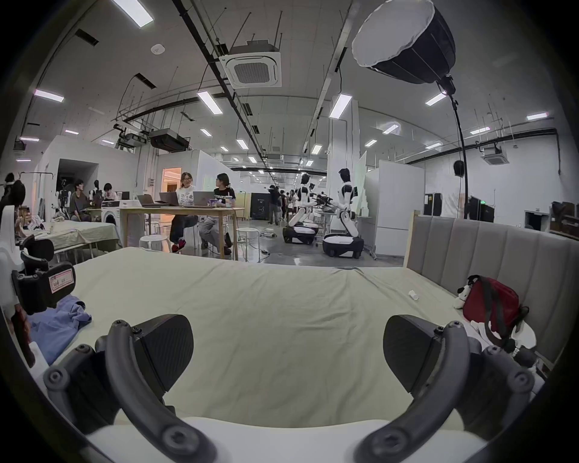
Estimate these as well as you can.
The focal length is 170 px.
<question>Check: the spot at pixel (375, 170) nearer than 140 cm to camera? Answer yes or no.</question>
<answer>No.</answer>
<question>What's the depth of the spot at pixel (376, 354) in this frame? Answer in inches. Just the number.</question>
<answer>12</answer>
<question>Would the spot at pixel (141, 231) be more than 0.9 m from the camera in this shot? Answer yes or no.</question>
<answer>Yes.</answer>
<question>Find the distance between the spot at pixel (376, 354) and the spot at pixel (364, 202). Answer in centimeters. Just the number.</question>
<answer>347</answer>
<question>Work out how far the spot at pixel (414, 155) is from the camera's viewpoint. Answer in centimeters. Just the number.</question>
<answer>631</answer>
